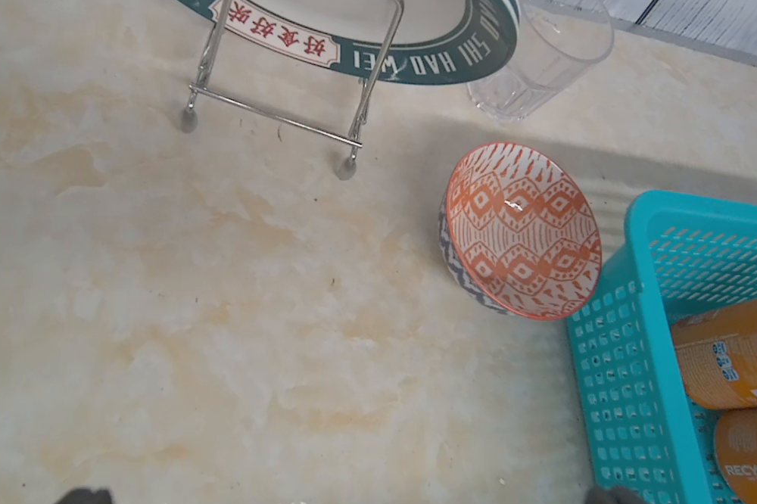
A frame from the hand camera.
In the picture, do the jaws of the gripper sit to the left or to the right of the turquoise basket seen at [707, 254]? Left
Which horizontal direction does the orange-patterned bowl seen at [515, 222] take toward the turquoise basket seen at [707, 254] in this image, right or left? Right
